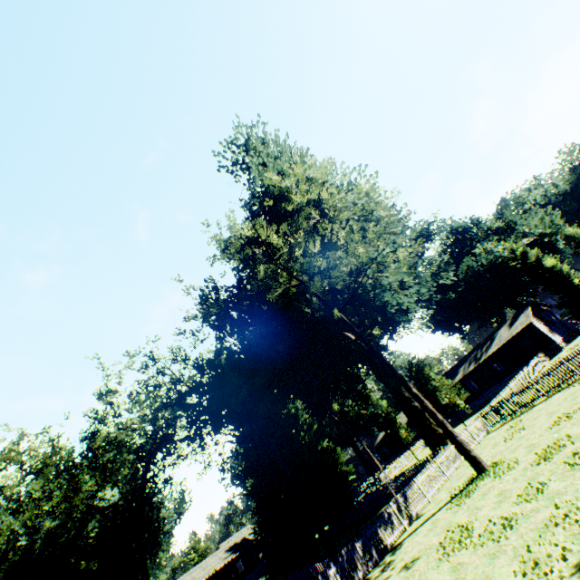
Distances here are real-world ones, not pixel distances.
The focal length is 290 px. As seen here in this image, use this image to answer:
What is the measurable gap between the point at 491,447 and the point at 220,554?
53792 millimetres

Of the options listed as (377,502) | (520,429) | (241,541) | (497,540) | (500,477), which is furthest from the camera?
(241,541)

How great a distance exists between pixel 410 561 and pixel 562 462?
671cm

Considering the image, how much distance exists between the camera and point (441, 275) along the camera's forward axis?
44.7m

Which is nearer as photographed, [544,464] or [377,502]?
[544,464]

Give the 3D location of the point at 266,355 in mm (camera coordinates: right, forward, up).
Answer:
(-1906, 23922, -5420)

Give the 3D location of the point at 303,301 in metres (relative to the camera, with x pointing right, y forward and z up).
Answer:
(0.84, 18.62, -0.73)

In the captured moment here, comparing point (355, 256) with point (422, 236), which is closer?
point (355, 256)

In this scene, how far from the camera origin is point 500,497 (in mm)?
10750

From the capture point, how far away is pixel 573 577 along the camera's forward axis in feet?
17.9

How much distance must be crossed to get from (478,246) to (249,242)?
151ft

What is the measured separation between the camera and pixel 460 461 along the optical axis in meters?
20.3

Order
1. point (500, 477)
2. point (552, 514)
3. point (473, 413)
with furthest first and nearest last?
point (473, 413), point (500, 477), point (552, 514)

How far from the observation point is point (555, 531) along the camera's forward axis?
6.96 m

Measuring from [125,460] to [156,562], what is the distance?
26.1m

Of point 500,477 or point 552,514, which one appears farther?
point 500,477

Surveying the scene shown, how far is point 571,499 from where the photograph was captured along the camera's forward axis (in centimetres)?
762

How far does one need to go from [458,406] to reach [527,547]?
22.3 metres

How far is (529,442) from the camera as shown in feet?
45.5

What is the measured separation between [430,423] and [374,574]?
19.5 meters

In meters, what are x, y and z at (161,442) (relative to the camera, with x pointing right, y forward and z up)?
(-15.01, 33.94, -17.87)

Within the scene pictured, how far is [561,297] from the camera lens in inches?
1614

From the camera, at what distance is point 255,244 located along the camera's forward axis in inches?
1039
